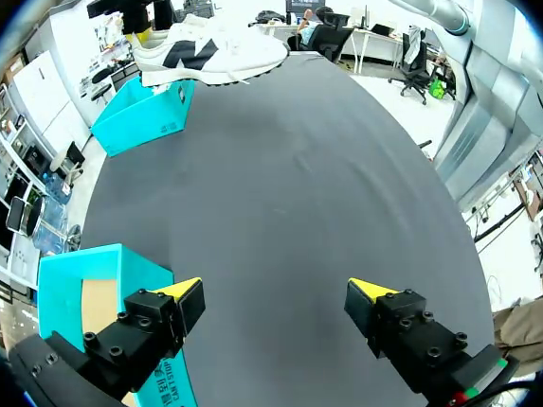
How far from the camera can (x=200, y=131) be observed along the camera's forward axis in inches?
20.17

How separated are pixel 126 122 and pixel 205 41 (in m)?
0.37

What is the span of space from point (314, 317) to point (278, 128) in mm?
436

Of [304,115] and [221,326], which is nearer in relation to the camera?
[221,326]

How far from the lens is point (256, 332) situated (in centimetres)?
25.6

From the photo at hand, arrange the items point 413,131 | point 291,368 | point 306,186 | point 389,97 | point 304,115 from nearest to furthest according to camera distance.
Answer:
point 291,368 < point 306,186 < point 304,115 < point 413,131 < point 389,97

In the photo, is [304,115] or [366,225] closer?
[366,225]

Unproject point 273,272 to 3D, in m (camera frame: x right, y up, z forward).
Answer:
(0.003, -0.109, 0.306)

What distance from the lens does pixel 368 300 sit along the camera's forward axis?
7.6 cm

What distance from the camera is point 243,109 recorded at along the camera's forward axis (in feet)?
1.82

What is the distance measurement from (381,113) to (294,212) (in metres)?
0.47

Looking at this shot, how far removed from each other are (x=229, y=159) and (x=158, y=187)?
0.18 meters

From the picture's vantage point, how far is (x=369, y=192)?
375 mm

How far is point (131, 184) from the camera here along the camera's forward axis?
429 mm

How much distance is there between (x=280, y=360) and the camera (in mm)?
231

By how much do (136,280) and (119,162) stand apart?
0.47 m

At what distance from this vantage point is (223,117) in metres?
0.54

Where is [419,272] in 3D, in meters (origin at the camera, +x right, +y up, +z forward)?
(0.272, -0.126, 0.279)

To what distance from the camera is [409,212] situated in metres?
0.34

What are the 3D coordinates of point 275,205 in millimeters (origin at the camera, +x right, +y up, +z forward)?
(7, -4, 371)

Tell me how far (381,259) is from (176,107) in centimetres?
62.0

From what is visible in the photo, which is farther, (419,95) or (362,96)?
(419,95)

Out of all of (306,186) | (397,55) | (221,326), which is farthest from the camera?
(397,55)
